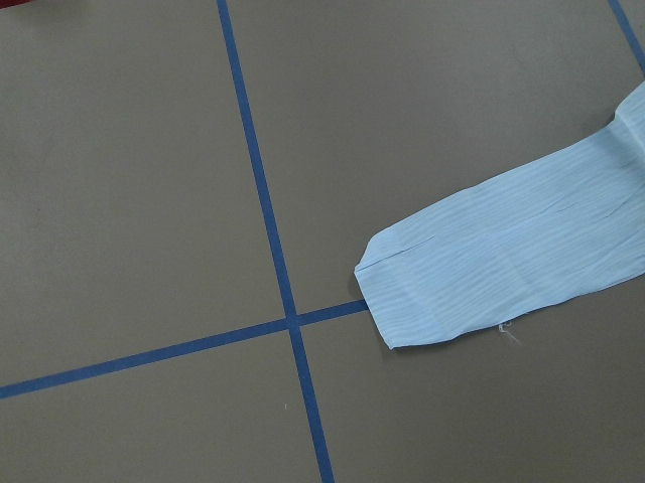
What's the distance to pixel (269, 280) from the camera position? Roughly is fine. Roughly 42 centimetres from the viewpoint.
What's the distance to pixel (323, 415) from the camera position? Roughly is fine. Roughly 39 centimetres from the viewpoint.
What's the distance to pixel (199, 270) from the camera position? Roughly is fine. Roughly 42 centimetres from the viewpoint.
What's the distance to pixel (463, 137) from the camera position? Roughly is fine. Roughly 45 centimetres from the viewpoint.
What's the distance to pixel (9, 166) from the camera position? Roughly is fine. Roughly 45 centimetres from the viewpoint.
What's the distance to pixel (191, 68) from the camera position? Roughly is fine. Roughly 47 centimetres from the viewpoint.
